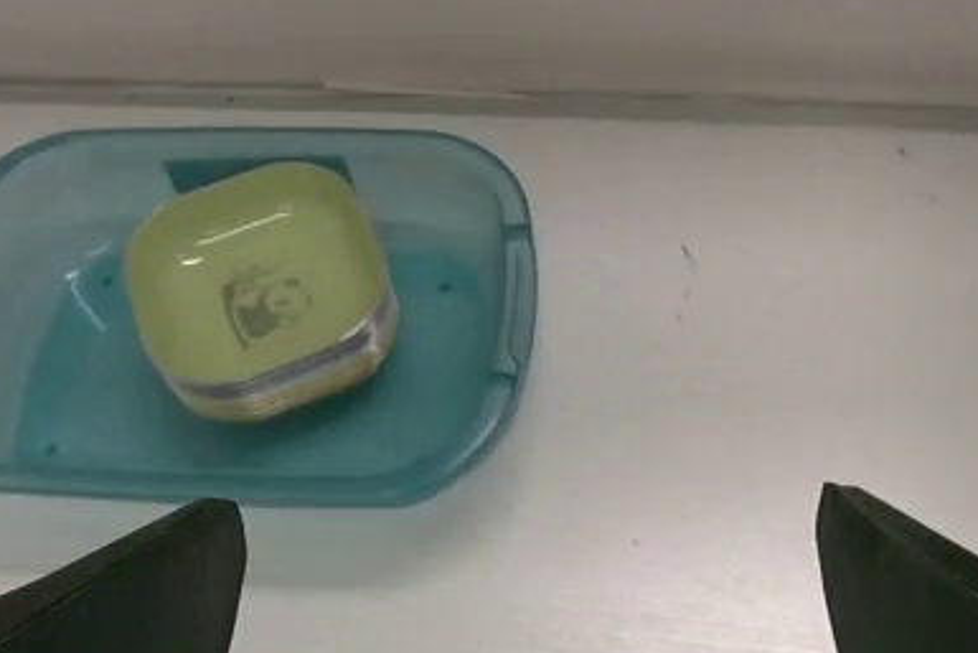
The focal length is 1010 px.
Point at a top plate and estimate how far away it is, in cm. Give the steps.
Location: (318, 252)
Edge pixels: (142, 337), (383, 250)
Size in pixels = √((383 − 142)² + (337 − 250)²) = 256 px
True size ≈ 14.8 cm
Depth = focal length × true size / size in pixels = 1010 × 14.8 / 256 = 58.4 cm
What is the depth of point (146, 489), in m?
0.558
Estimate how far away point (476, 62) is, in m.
0.736
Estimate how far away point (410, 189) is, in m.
0.657
